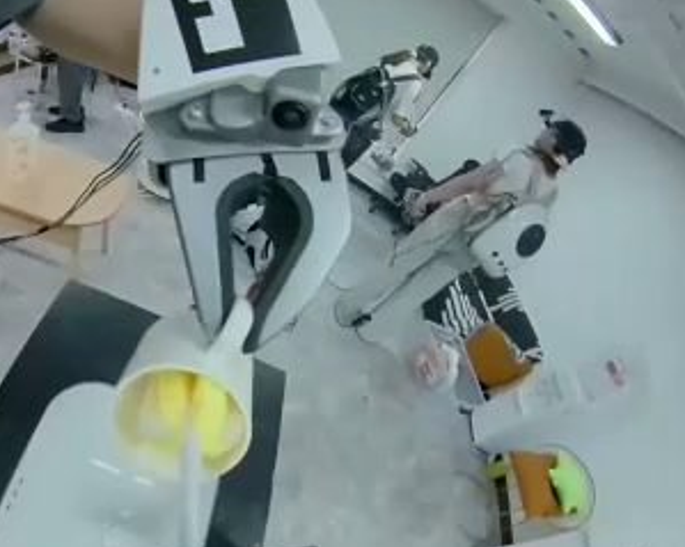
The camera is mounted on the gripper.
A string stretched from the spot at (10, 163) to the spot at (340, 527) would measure two hundred seven centimetres.
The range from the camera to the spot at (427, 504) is one hundred eighty-one centimetres.
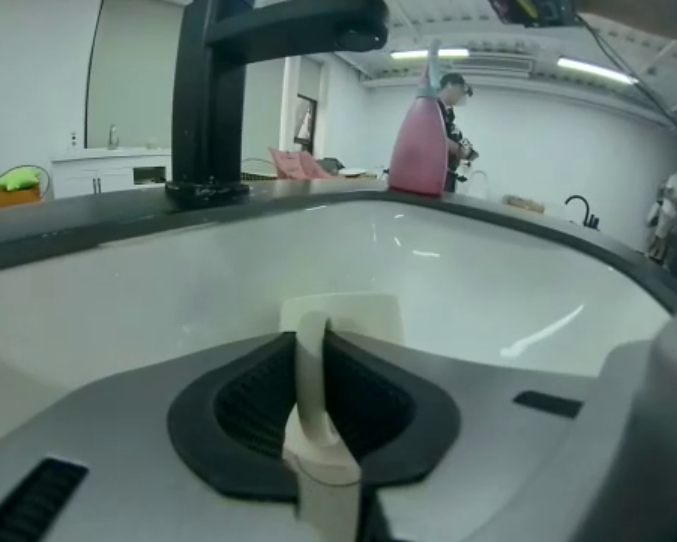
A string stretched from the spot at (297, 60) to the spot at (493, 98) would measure three hundred forty-seven centimetres.
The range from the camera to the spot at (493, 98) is two hundred ninety-four centimetres.
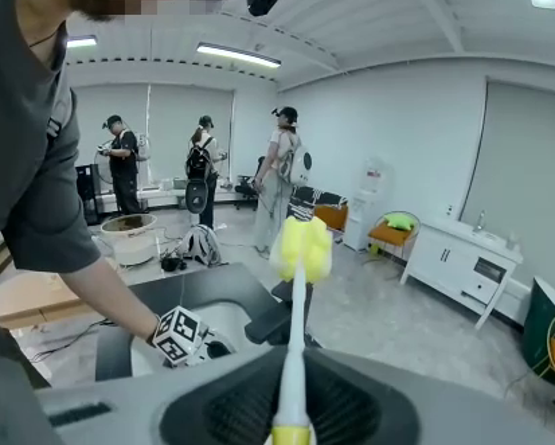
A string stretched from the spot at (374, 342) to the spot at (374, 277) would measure ninety-eight centimetres.
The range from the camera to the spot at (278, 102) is four hundred fifty-four centimetres.
